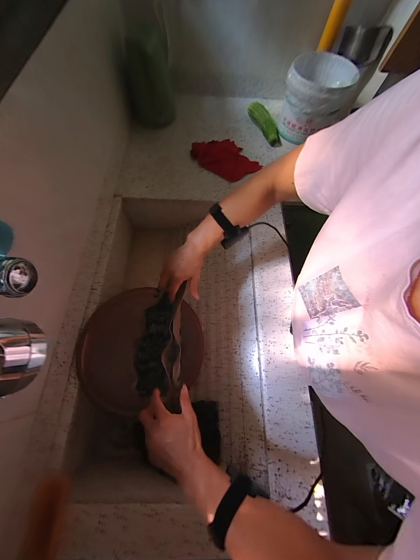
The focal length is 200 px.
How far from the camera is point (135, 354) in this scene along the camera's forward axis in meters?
0.554

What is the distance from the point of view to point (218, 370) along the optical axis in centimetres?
56.0

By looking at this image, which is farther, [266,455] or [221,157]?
[221,157]

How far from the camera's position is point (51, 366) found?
16.48 inches

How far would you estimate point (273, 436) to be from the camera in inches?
17.26

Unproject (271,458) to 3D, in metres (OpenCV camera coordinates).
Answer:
(0.132, 0.381, 0.427)

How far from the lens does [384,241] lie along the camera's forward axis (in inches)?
7.86

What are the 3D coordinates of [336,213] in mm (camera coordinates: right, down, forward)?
(156, -82, 247)

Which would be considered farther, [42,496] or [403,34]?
[403,34]

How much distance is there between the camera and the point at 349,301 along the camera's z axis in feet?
0.819

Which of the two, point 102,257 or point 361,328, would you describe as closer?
point 361,328

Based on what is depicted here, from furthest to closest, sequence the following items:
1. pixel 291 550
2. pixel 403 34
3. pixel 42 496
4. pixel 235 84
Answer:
pixel 235 84
pixel 403 34
pixel 42 496
pixel 291 550

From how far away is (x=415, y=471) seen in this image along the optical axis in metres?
0.176

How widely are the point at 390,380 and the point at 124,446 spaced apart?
71.4 cm

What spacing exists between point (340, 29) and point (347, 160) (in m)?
0.865

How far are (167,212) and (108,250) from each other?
25.8 centimetres

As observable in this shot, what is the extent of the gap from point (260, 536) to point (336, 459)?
1191 millimetres

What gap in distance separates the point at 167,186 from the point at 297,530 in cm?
80.1

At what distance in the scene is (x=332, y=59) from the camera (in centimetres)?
65.7

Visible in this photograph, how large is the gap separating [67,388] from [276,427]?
0.478m

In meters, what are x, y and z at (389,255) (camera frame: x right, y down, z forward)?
(0.177, -0.025, 0.197)

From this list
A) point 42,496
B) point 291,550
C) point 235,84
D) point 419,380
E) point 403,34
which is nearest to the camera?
point 419,380

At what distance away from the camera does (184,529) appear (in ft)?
1.251
